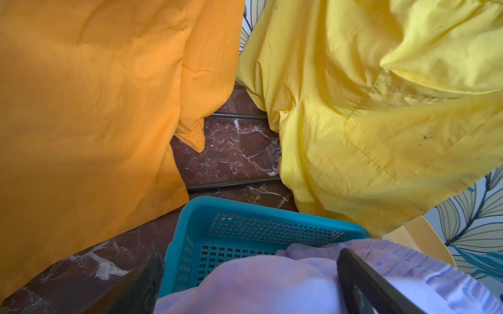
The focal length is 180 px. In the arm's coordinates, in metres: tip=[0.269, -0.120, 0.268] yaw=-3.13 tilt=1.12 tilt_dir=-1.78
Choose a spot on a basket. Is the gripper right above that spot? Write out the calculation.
Basket: at (224, 230)
Going straight down, the gripper lands at: (189, 275)
Offset right in the image ≈ 0.044 m
Offset up in the image ≈ 0.061 m
Image right, in the arm's axes = (cos(yaw), sin(yaw)) = (cos(-3.13), sin(-3.13)) = (-1.000, -0.012)
Image up, in the arm's axes = (-sin(yaw), cos(yaw)) = (0.012, -1.000)
Move = offset right × image right + offset up × image up = 0.044 × (-1.000, -0.012) + 0.061 × (0.012, -1.000) = (-0.043, -0.062) m
New position = tip + move = (0.269, -0.120) + (-0.043, -0.062) = (0.226, -0.182) m
Length of the move = √((-0.043)² + (-0.062)²) = 0.075 m
Lined up (within 0.02 m)? 0.075 ≥ 0.02, so no
